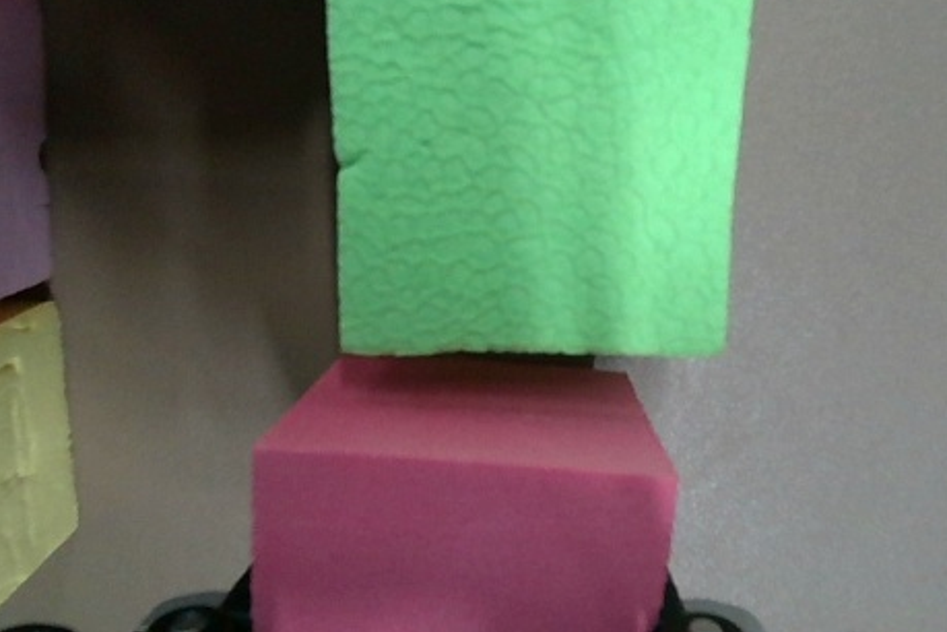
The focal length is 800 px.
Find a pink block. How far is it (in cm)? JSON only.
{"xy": [463, 515], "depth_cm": 11.0}
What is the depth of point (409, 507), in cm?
10.9
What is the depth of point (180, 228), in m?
0.178
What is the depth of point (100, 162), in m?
0.175
